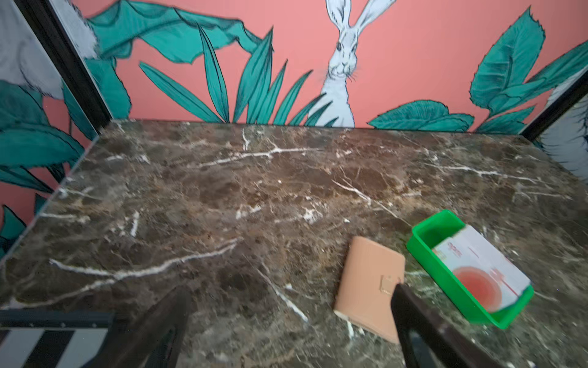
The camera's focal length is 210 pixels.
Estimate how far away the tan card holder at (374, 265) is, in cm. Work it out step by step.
Real size ≈ 10.4 cm
Edge pixels: (365, 329), (385, 247)
Size in pixels = √((385 - 365)² + (329 - 247)²) = 84 px
Depth = focal length · real size / size in pixels = 210 · 10.4 / 84 = 26.0 cm
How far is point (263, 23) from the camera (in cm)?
38.8
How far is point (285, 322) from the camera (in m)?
0.244
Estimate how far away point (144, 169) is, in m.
0.367
